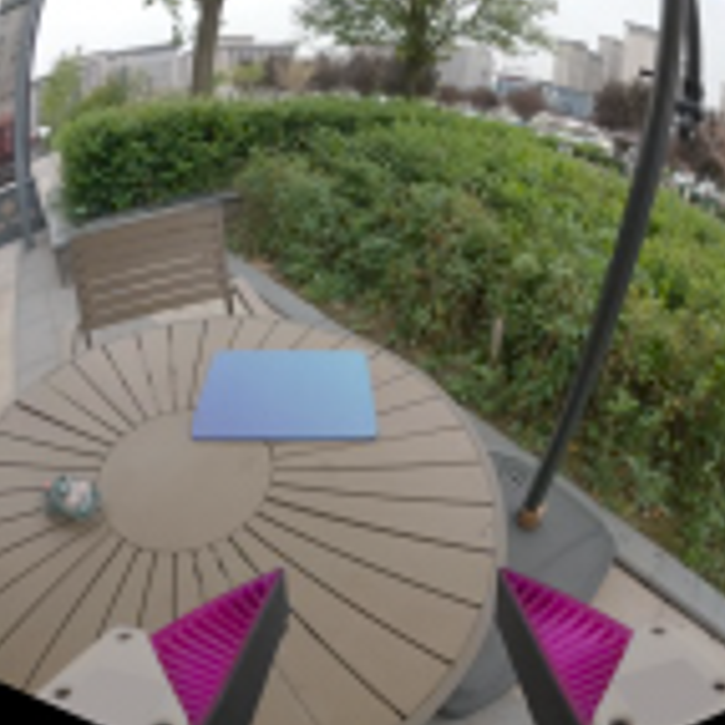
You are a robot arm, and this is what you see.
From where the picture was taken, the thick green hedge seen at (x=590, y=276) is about 148cm away.
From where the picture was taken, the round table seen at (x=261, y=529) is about 46cm away.
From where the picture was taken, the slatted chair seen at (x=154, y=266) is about 118cm away.
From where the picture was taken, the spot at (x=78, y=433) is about 56cm away.
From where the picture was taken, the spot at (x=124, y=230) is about 112cm away.
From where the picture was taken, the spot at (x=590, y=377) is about 88cm away.
